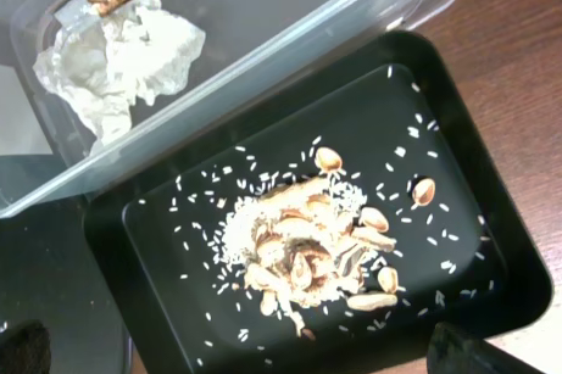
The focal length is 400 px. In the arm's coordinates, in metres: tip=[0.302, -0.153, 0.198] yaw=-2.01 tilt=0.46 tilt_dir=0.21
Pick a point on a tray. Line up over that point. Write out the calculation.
Tray: at (382, 93)
Where the gripper would land: (318, 228)
Gap right in the picture ≈ 0.041 m
Gap up in the picture ≈ 0.094 m
Picture right, in the arm's axes = (cos(yaw), sin(yaw)) = (cos(-2.01), sin(-2.01)) = (-0.425, -0.905)
Picture up, in the arm's axes = (-sin(yaw), cos(yaw)) = (0.905, -0.425)
Move = gap right × picture right + gap up × picture up = 0.041 × (-0.425, -0.905) + 0.094 × (0.905, -0.425) = (0.068, -0.077) m
Goal = tip + move = (0.302, -0.153) + (0.068, -0.077) = (0.370, -0.230) m
Length of the move = √(0.068² + (-0.077)²) = 0.103 m
Lined up before moving (within 0.02 m)? 0.103 ≥ 0.02, so no
